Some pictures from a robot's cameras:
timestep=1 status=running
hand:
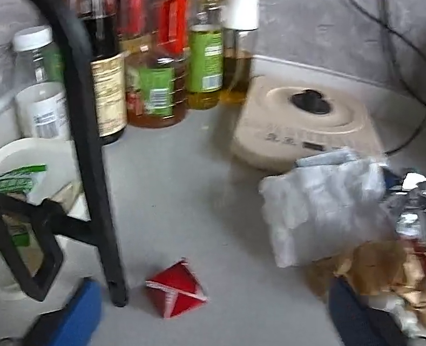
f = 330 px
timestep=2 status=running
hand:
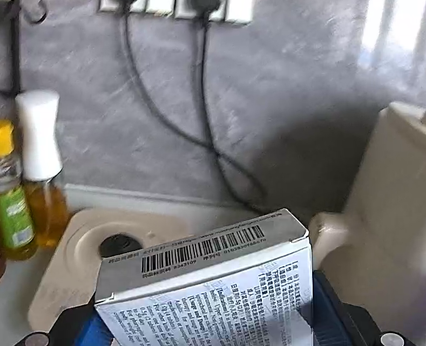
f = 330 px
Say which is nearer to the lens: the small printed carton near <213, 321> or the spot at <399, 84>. The small printed carton near <213, 321> is closer to the camera.
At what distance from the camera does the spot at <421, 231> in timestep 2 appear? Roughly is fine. 0.26 m, roughly.
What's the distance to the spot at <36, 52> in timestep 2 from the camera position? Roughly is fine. That's 0.37 m.
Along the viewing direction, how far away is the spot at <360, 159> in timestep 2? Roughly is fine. Close to 0.45 m.
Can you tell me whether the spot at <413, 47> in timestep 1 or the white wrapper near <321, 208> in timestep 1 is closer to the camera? Closer: the white wrapper near <321, 208> in timestep 1
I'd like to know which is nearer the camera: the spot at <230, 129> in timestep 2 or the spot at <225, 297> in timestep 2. The spot at <225, 297> in timestep 2, it seems.
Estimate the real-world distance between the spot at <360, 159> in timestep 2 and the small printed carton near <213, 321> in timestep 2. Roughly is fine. About 0.43 m, straight-line.
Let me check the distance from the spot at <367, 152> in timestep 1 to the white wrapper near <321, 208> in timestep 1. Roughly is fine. Roughly 0.14 m in a straight line.
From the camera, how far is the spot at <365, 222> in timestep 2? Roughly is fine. Depth: 0.33 m.
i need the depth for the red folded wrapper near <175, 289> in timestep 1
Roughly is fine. 0.22 m, roughly.
